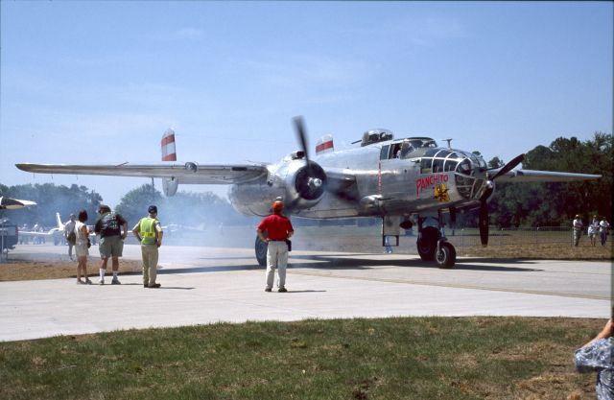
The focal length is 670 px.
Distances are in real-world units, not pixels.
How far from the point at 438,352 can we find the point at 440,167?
14257mm

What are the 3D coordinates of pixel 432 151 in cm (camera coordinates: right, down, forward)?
(417, -163, 2248)

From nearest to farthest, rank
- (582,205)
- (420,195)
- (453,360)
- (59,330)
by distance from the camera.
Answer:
(582,205)
(453,360)
(59,330)
(420,195)

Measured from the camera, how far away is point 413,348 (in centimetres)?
841

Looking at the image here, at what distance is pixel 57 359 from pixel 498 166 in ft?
61.1

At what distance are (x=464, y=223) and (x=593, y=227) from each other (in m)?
26.1

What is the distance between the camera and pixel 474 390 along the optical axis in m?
6.74

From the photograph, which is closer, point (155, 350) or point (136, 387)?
point (136, 387)

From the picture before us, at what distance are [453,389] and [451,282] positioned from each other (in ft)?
35.9

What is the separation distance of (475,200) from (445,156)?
1.70m

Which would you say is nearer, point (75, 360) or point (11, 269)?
point (75, 360)

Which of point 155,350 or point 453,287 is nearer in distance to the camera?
point 155,350

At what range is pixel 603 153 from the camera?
7199mm

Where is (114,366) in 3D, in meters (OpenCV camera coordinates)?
(-2.23, 1.94, 7.83)

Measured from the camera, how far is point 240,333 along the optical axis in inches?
371

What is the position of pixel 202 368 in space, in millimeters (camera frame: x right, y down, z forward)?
(-1191, 1933, 7719)

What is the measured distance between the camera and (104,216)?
19062 mm

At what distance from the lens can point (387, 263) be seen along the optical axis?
26.1m

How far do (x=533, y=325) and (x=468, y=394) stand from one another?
3.48 meters

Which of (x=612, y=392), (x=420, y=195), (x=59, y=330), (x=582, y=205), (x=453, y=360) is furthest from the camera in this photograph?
(x=420, y=195)

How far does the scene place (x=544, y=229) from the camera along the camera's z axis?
39188 millimetres

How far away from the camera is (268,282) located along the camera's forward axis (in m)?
15.8

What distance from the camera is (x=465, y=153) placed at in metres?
21.7
